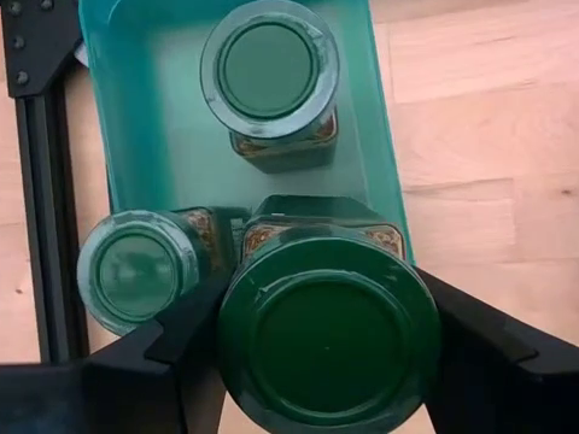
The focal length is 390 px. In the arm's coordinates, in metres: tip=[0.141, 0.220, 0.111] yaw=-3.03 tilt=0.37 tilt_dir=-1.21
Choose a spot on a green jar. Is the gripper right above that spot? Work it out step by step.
Green jar: at (329, 332)
Where the gripper would land: (310, 288)
Error right in the picture ~ 0.004 m
Error up in the picture ~ -0.002 m
Picture right, in the arm's axes = (cos(yaw), sin(yaw)) = (cos(-3.03), sin(-3.03)) = (-0.994, -0.111)
Picture up, in the arm's axes = (-sin(yaw), cos(yaw)) = (0.111, -0.994)
Move = error right * picture right + error up * picture up = 0.004 * (-0.994, -0.111) + (-0.002) * (0.111, -0.994) = (-0.004, 0.002) m
New position = tip + move = (0.141, 0.220) + (-0.004, 0.002) = (0.137, 0.222) m
Length of the move = sqrt((-0.004)**2 + 0.002**2) = 0.004 m
Lined up (within 0.02 m)? 0.004 < 0.02, so yes
